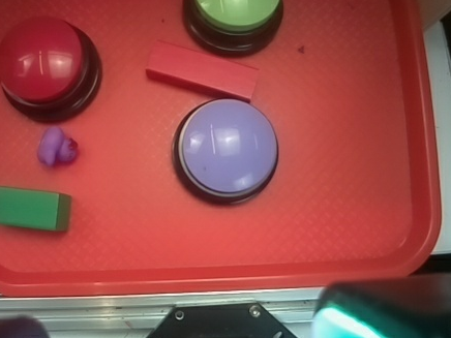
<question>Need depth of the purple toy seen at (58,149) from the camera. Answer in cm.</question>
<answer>27 cm</answer>
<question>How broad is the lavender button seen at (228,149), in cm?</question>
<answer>8 cm</answer>
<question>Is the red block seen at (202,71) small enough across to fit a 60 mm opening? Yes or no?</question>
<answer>yes</answer>
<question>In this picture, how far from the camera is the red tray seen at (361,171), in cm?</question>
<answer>29 cm</answer>
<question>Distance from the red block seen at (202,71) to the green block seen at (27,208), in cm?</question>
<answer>18 cm</answer>
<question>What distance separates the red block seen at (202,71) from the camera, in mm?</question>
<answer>278 mm</answer>
